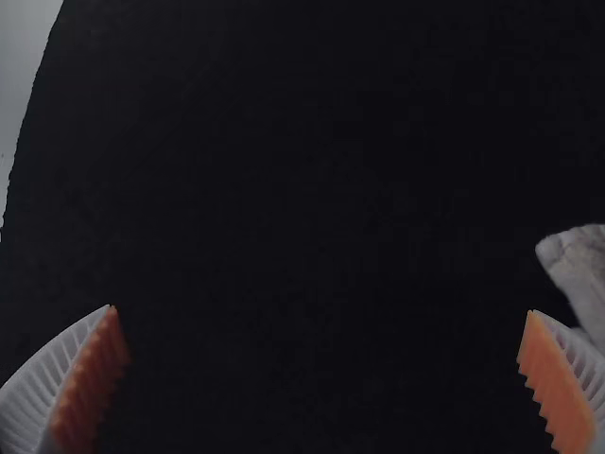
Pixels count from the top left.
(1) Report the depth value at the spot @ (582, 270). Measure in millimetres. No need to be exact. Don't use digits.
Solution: Two hundred sixteen millimetres.
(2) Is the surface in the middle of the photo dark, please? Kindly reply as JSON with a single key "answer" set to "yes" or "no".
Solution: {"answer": "yes"}
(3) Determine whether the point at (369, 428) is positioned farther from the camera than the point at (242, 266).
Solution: No.
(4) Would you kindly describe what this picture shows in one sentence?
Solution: Two pale gripper fingers with ridged orange pads reach in from the lower corners over a mostly bare black surface, with a whitish, cloth-like object partly visible at the right edge and a light grey area at the upper left.
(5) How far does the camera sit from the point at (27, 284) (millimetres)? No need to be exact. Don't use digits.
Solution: Two hundred seventeen millimetres.
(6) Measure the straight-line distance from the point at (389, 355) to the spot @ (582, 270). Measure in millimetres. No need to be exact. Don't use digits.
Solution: One hundred one millimetres.
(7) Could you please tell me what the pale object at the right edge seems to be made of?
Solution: It seems to be made of a soft, whitish fabric.
